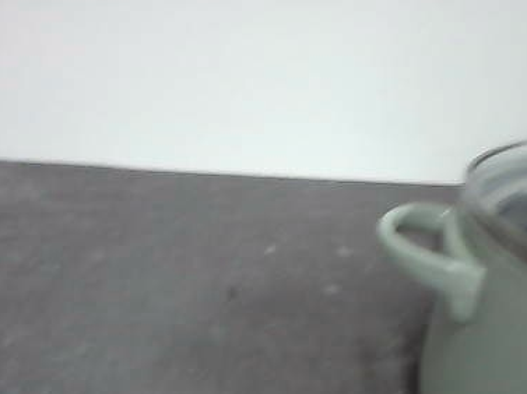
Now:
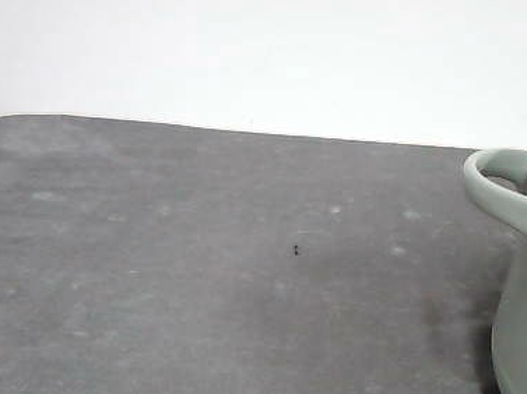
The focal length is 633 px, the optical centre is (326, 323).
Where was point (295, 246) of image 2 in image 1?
[231, 289]
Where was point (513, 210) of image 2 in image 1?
[426, 267]
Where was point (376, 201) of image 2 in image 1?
[310, 240]
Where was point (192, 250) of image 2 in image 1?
[127, 298]
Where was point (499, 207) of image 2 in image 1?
[414, 264]
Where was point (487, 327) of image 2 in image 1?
[416, 366]
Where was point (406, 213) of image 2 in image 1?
[338, 250]
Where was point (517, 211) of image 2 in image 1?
[430, 269]
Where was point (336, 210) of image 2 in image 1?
[270, 250]
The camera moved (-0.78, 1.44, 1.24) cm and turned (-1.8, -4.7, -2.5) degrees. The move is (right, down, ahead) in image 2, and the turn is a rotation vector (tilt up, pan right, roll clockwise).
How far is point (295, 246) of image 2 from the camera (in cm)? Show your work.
In image 1: (231, 289)
Lens distortion: small
Without the rotation = (231, 289) rotated by (1.8, 4.7, 2.5) degrees = (285, 266)
Disparity in y = 266 - 246 = 20 px
Pixels from centre = 266 - 323 = -57 px
Depth = (focal length * move down - pixels from centre * move ahead) / disparity = (633 * 1.44 - (-57) * 1.24) / 20 = (911.52 - (-70.68)) / 20 = 982.2 / 20 = 49.1 cm
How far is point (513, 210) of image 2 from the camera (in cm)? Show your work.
In image 1: (426, 267)
Lens distortion: small
Without the rotation = (426, 267) rotated by (1.8, 4.7, 2.5) degrees = (483, 251)
Disparity in y = 251 - 210 = 41 px
Pixels from centre = 251 - 323 = -72 px
Depth = (focal length * move down - pixels from centre * move ahead) / disparity = (633 * 1.44 - (-72) * 1.24) / 41 = (911.52 - (-89.28)) / 41 = 1000.8 / 41 = 24.4 cm
